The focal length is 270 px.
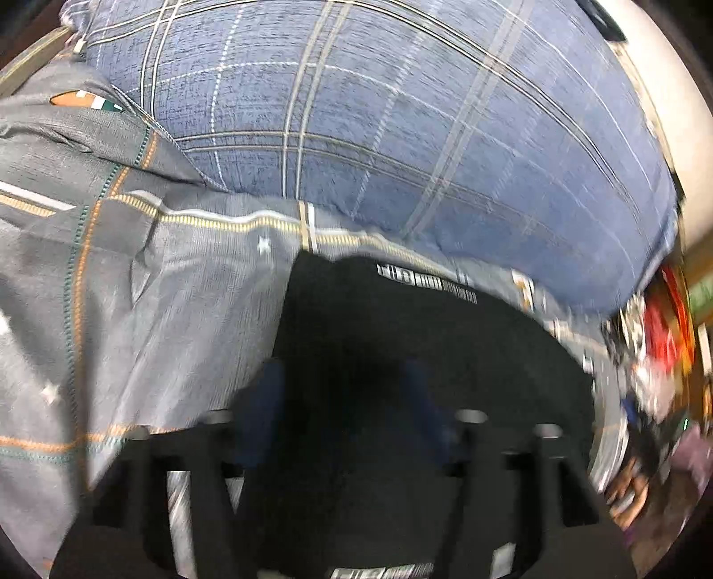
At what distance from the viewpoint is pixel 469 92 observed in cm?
20.1

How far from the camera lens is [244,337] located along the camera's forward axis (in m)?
0.19

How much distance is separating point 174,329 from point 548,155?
44.2 cm

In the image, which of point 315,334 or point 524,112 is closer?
point 315,334

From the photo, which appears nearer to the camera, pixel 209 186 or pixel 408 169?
pixel 209 186

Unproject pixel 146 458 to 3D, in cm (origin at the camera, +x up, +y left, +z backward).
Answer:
(-4.9, 5.7, -5.3)

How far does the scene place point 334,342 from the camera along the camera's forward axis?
0.582 ft

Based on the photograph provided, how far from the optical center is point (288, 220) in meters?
0.26

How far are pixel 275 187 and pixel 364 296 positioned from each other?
0.17 meters

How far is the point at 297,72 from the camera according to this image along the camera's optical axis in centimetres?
18.8

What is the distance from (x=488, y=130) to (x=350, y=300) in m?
0.24

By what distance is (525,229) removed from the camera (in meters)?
0.33

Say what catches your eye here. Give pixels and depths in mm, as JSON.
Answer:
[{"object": "grey bedsheet", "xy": [156, 312], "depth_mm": 181}, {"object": "blue plaid pillow", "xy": [379, 134], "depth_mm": 241}]

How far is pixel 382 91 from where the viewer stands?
0.676ft

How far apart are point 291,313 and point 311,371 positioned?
47 mm

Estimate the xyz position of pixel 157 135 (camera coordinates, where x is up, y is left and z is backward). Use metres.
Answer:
(0.143, 0.170, -0.178)

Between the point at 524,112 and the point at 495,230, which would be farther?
the point at 495,230

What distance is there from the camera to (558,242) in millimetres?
349
